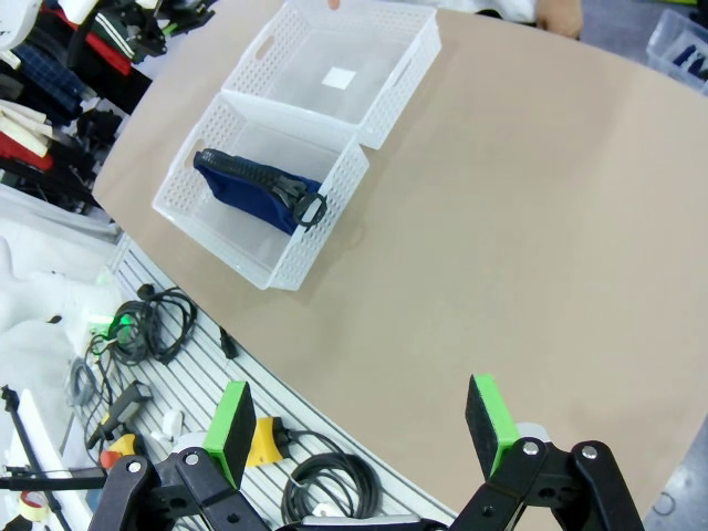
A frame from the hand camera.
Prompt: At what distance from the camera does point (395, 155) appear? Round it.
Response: 50 cm.

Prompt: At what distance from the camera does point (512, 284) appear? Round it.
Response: 41 cm.

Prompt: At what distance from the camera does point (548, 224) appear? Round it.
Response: 40 cm.

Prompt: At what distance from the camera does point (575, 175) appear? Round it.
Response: 40 cm.

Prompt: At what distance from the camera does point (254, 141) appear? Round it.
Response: 61 cm.

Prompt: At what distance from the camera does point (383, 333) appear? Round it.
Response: 45 cm.

